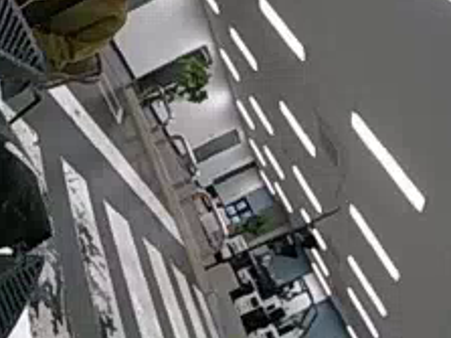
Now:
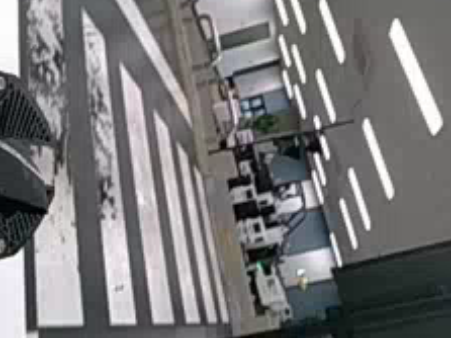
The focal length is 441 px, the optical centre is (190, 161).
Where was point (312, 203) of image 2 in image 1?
[320, 296]
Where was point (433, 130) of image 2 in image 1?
[418, 207]
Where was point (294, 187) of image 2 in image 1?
[298, 284]
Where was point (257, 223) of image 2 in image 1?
[270, 331]
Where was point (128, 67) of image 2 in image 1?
[112, 202]
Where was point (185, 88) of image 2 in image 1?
[169, 207]
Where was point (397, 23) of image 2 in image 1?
[355, 114]
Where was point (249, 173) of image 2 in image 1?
[250, 279]
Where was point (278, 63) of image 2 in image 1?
[254, 164]
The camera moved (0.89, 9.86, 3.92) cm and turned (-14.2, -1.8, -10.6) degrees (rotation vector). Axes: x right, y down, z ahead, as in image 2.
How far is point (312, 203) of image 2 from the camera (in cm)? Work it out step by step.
Same point in image 1: (320, 296)
Lens distortion: small
With the camera's turn undone = (320, 296) rotated by (14.2, 1.8, 10.6) degrees = (312, 206)
Disparity in y = 206 − 203 = 3 px, too small to triangulate
Estimated depth ≈ 986.2 cm
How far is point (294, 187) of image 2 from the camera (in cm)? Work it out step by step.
Same point in image 1: (298, 284)
Lens distortion: small
With the camera's turn undone = (298, 284) rotated by (14.2, 1.8, 10.6) degrees = (294, 191)
Disparity in y = 191 − 187 = 4 px, too small to triangulate
Estimated depth ≈ 992.0 cm
